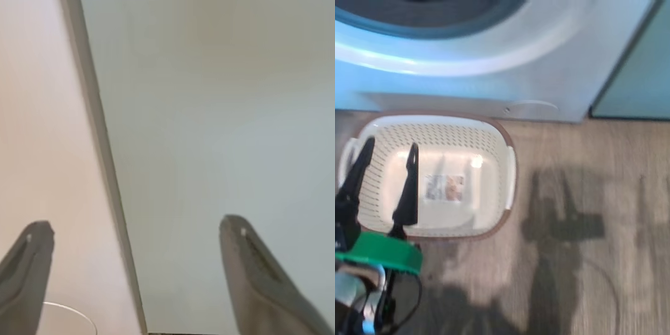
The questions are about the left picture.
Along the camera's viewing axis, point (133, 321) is 47.9cm out.
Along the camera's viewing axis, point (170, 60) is 27.6cm out.
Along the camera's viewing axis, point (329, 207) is 34.8cm out.
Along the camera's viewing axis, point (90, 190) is 35.3cm out.
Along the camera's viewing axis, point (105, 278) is 42.9cm out.
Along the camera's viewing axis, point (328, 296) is 42.1cm out.
